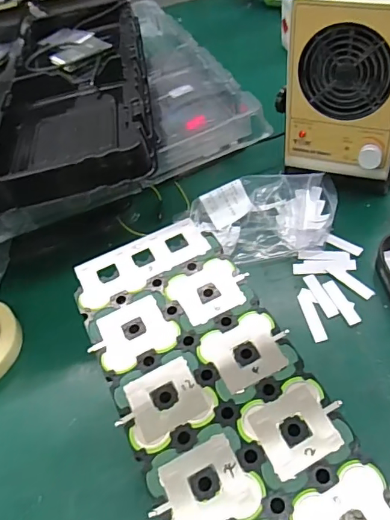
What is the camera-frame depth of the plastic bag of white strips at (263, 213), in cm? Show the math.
Edges: (189, 217), (337, 192)
Actual size across the line of sight: about 19.9 cm
Apparent size = sqrt((337 - 189)^2 + (217 - 192)^2) = 150 px
Focal length: about 480 px
Distance = focal length * actual size / apparent size = 480 * 19.9 / 150 = 63.7 cm
